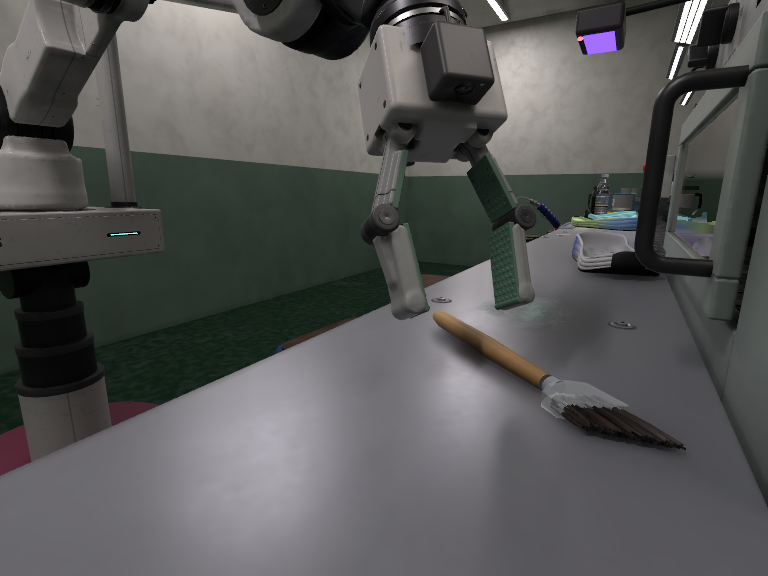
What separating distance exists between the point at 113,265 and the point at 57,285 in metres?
1.747

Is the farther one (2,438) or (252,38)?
(252,38)

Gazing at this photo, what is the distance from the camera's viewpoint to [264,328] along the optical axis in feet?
9.013

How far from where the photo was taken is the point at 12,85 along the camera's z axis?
28.19 inches

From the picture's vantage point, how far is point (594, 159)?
14.306 ft

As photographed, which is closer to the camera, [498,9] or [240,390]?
[240,390]

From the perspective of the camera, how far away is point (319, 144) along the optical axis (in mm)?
3856

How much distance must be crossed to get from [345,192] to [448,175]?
1.543m

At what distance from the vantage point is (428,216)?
17.737 feet

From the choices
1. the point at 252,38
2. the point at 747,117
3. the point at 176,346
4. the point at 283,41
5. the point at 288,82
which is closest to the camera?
the point at 747,117

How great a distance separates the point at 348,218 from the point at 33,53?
3764mm

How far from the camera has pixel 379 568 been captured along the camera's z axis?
0.119 metres

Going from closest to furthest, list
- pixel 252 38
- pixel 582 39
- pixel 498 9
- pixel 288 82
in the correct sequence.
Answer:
pixel 582 39 < pixel 252 38 < pixel 288 82 < pixel 498 9

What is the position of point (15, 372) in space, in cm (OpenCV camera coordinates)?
(-180.4, 41.4, 204.6)

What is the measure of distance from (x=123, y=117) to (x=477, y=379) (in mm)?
1135

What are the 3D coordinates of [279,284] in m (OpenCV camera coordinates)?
(-0.903, -0.030, 3.611)

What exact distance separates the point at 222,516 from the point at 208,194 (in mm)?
3086

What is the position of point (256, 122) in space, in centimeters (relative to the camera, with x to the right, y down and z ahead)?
(-97.4, -126.5, 319.4)

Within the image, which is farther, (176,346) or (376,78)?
(176,346)

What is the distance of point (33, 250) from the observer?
77.1 centimetres

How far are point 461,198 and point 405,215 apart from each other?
2.542ft

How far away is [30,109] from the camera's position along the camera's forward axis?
73.0 centimetres

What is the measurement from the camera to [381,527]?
13.4cm
